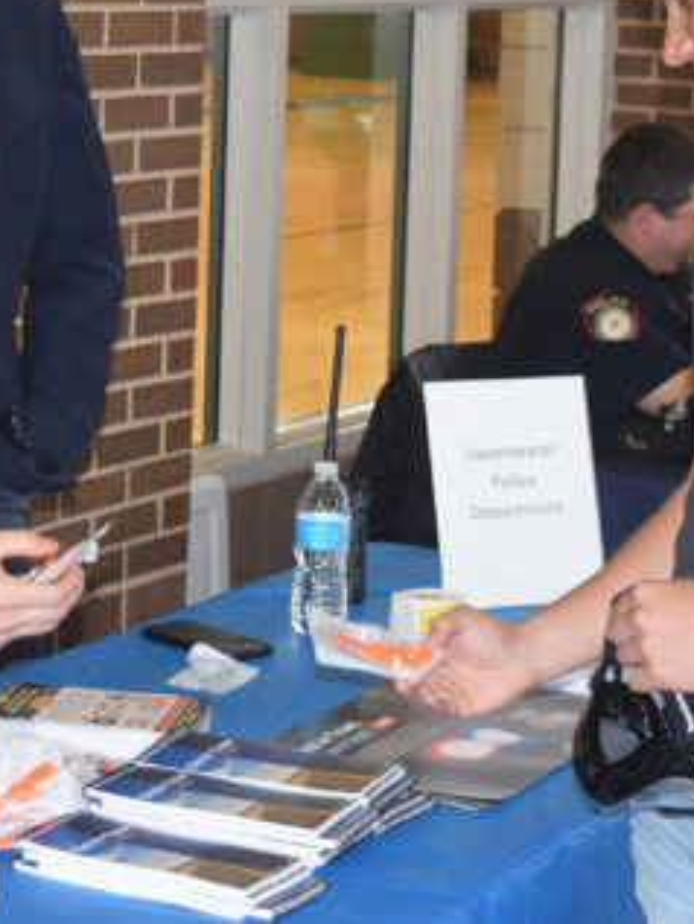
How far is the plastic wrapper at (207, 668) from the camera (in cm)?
230.9
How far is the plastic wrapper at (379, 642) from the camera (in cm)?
225.6
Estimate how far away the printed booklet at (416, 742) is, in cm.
207.4
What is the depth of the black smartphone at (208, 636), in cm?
243.8
